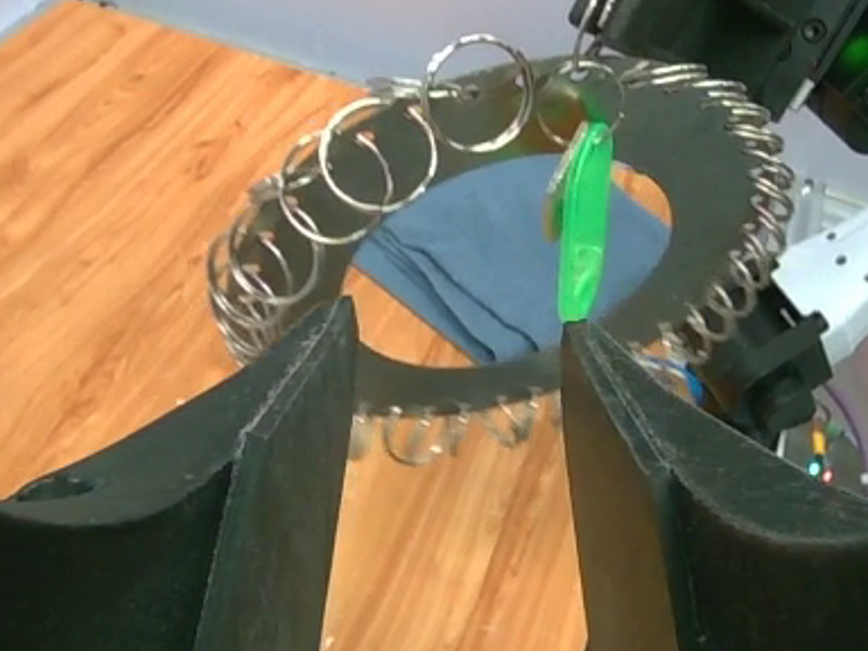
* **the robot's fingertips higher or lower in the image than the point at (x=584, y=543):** higher
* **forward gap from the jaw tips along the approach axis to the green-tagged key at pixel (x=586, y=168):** 4 centimeters
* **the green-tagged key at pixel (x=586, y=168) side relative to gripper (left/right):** right
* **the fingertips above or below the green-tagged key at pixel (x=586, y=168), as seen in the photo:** below
